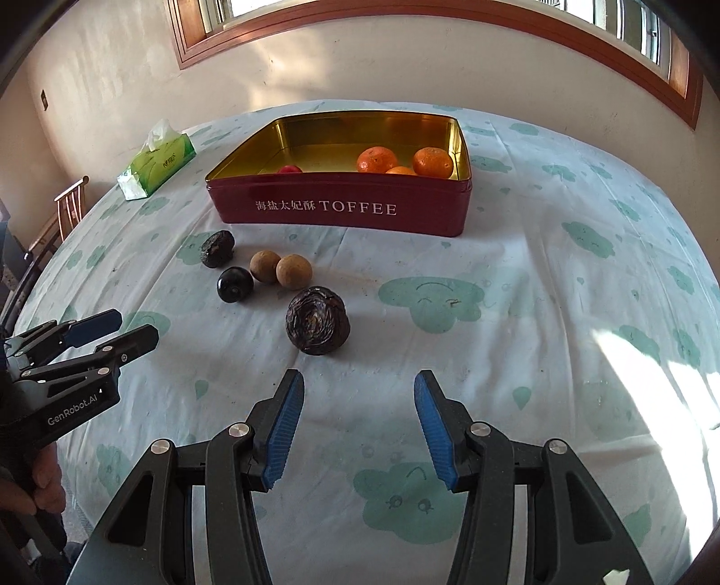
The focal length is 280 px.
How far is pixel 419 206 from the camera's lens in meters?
0.193

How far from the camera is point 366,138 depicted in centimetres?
31.5

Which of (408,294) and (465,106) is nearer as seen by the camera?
(408,294)

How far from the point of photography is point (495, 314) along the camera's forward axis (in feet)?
0.536

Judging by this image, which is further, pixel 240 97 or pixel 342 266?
pixel 240 97

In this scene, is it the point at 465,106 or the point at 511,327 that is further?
the point at 465,106

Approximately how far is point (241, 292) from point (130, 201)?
41.0 cm

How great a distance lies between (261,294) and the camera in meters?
0.190

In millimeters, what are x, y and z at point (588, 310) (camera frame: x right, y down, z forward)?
(174, 4, 157)

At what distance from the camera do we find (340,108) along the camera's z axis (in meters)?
0.439

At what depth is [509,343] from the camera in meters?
0.150

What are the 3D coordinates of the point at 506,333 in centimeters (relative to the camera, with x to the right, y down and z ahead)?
(9.2, 1.7, 15.5)

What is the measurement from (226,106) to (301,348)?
36.15 inches

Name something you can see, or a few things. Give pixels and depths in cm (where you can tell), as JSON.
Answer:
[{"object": "small red fruit", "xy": [290, 169]}, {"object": "wrinkled dark fruit", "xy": [317, 320], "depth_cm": 14.7}, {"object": "glossy black fruit", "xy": [235, 284], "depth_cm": 17.5}, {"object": "green tissue pack", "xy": [158, 162], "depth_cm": 32.2}, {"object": "red TOFFEE tin", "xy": [342, 209], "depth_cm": 21.0}, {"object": "wooden chair", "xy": [68, 207]}]

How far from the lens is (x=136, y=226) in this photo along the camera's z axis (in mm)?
284

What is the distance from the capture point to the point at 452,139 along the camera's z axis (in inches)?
11.02

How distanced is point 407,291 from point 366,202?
0.075 metres

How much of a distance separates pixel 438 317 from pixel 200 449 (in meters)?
0.145
